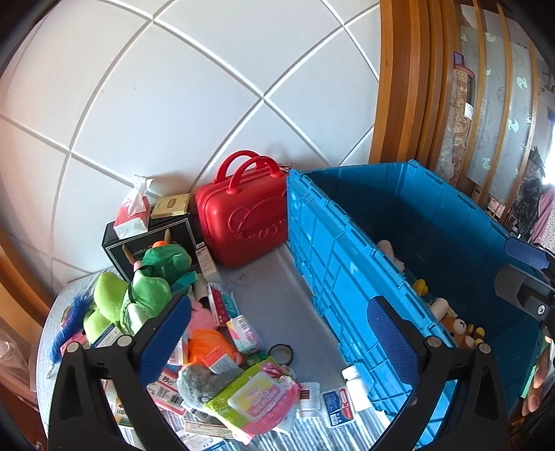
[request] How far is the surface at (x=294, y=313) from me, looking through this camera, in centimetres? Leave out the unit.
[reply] 50.3
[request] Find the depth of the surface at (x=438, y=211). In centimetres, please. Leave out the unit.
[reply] 45.6
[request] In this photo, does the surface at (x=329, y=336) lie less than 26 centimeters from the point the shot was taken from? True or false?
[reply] False.
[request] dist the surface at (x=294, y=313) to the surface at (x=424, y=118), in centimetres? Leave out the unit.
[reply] 93.6
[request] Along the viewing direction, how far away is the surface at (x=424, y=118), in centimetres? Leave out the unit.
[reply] 66.3
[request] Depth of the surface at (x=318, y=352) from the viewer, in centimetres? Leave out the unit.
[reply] 42.0
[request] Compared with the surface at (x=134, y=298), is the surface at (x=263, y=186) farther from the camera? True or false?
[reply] True.
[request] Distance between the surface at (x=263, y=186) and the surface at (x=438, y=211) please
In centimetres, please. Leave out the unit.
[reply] 48.5
